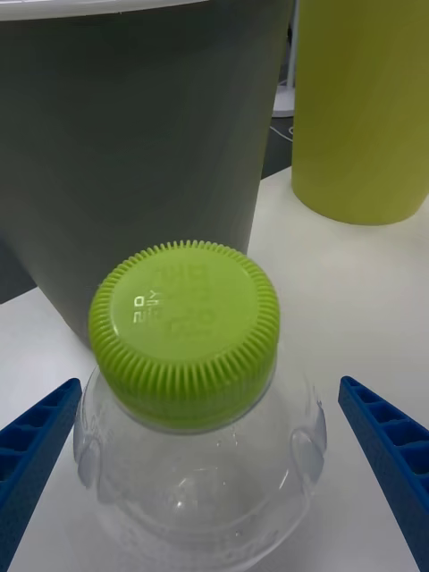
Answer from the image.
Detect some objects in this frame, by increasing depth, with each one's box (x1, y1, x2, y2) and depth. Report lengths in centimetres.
dark gray bucket: [0, 0, 290, 338], 12.9 cm
yellow-green cup: [292, 0, 429, 224], 32.7 cm

